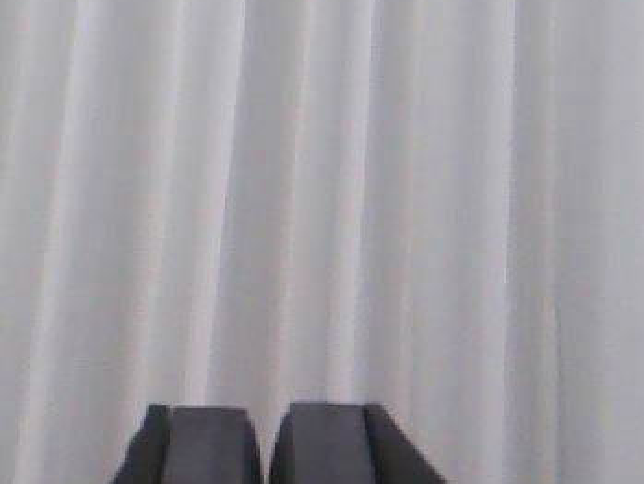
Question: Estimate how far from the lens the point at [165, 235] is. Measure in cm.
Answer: I'd estimate 83.6 centimeters.

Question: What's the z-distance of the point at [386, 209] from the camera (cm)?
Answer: Looks like 85.7 centimeters.

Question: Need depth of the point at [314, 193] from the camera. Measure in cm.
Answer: 85.7 centimeters or so.

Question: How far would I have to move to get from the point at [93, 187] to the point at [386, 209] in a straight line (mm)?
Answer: I'd say 276 millimeters.

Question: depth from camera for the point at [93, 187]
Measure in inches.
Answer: It's about 32.8 inches away.

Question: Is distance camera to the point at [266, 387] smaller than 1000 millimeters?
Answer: yep

